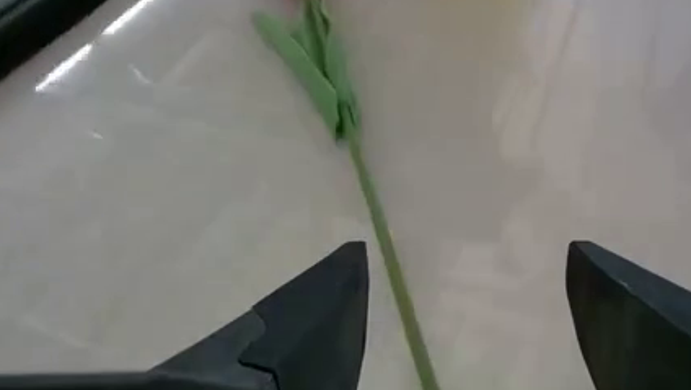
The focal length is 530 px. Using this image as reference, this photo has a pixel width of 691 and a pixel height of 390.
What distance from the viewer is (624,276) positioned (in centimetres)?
8.2

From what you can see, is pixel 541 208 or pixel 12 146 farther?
pixel 12 146

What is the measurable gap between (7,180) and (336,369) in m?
0.222

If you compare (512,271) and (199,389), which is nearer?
(199,389)

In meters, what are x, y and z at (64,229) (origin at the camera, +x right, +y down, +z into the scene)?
(-0.110, 0.013, 0.226)

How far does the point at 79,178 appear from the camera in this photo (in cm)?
24.2

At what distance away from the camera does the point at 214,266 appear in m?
0.201

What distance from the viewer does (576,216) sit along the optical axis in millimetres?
182

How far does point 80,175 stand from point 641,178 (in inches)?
9.08

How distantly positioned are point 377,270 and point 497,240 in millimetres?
44

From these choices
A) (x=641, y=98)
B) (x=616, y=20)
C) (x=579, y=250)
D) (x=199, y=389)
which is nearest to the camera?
(x=199, y=389)

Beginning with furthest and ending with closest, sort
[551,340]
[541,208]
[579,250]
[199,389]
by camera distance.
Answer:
1. [541,208]
2. [551,340]
3. [579,250]
4. [199,389]

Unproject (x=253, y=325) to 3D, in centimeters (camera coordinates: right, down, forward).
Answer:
(-1.2, 1.7, 7.4)

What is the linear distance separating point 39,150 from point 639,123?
26.3 cm

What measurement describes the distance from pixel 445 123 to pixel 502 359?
0.336ft

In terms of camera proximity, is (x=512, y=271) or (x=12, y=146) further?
(x=12, y=146)

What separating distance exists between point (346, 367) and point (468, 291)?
0.309 ft

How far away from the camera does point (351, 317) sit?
0.091 meters

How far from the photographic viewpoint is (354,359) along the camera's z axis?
0.307ft

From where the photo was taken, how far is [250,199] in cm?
21.6

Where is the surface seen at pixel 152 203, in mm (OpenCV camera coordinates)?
(-77, 3, 225)

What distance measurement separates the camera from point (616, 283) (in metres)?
0.079

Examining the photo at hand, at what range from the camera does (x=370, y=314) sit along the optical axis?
0.580ft
